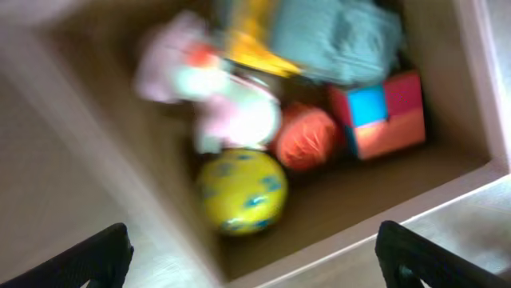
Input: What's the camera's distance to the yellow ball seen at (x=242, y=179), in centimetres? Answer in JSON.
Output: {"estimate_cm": 18.4}
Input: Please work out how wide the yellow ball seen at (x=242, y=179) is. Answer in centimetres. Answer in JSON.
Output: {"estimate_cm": 6.2}
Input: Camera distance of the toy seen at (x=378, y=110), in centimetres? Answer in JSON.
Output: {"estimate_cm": 18.2}
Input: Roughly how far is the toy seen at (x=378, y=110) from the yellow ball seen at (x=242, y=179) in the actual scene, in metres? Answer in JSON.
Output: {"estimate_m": 0.108}
